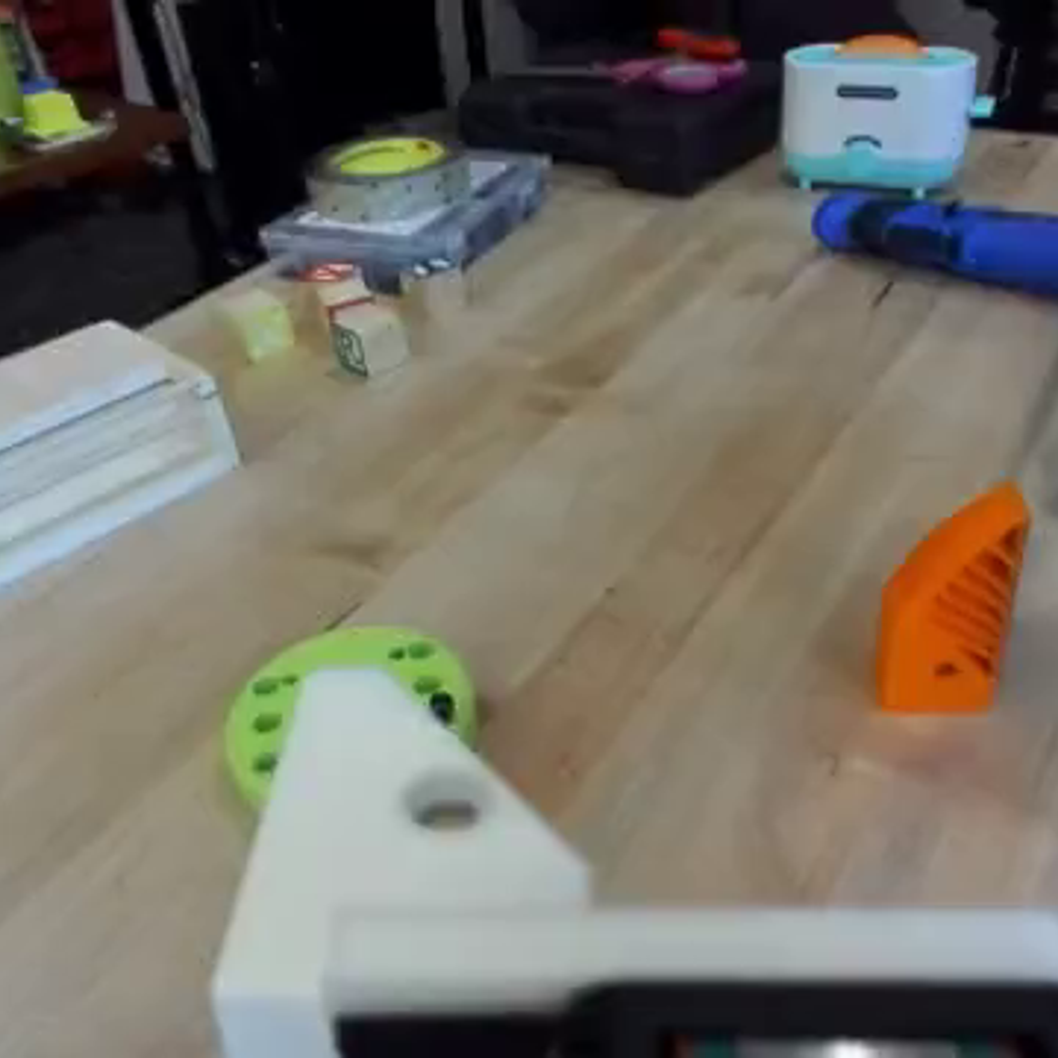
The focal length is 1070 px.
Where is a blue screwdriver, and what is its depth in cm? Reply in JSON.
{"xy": [985, 242], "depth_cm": 64.0}
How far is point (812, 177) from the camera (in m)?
0.801
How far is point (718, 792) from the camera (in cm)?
36.5
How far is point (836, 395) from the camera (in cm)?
56.9
